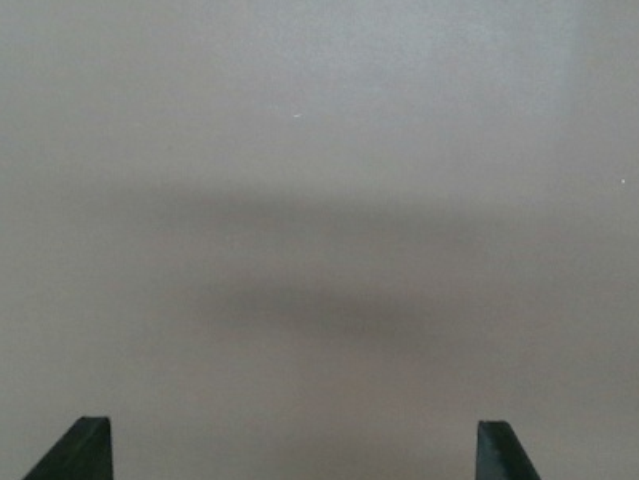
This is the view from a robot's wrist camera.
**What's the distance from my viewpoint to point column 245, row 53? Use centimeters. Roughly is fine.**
50 centimeters

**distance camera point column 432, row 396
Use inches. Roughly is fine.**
22 inches

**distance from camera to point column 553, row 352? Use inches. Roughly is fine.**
21 inches

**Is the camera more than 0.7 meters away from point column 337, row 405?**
no

